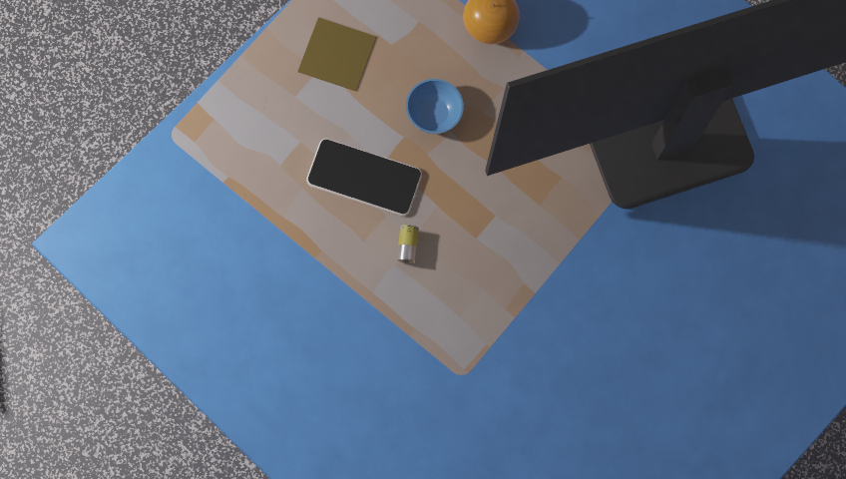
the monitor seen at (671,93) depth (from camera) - 2.14 m
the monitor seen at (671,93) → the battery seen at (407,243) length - 0.43 m
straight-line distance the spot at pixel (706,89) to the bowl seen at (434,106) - 0.44 m
